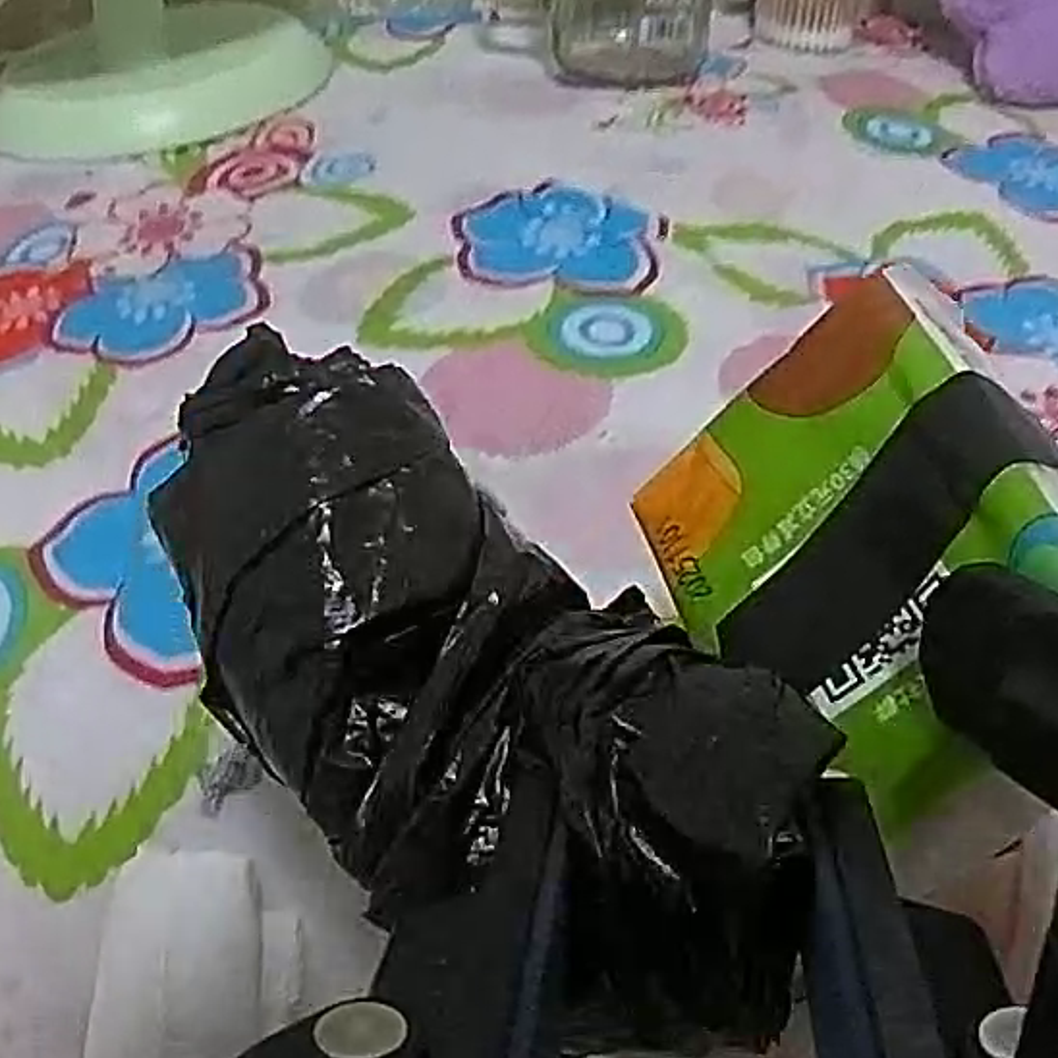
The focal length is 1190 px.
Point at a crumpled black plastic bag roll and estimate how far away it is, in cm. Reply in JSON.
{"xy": [454, 640], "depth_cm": 13.0}
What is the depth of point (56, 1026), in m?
0.17
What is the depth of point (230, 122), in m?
0.47
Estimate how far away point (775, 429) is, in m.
0.16
